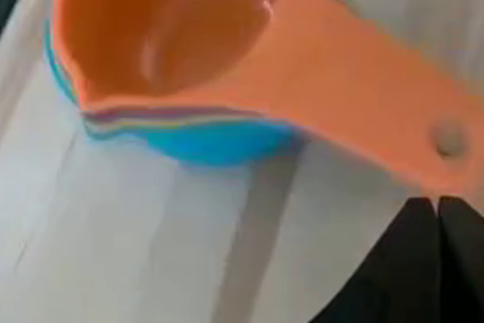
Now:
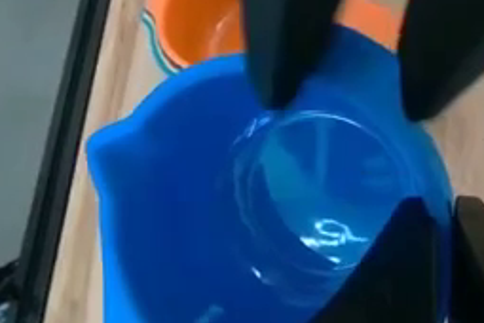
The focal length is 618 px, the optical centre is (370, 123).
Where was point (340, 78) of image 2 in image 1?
moved
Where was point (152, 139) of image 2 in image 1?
moved
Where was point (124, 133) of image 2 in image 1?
moved
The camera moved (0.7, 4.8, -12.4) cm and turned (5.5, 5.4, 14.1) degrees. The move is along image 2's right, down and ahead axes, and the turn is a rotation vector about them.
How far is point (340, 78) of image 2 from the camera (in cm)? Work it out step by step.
Same point in image 1: it moved, so can't triangulate
Depth by eye ≈ 11.5 cm
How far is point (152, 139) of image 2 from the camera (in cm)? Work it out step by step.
Same point in image 1: it moved, so can't triangulate
Depth by eye ≈ 12.4 cm
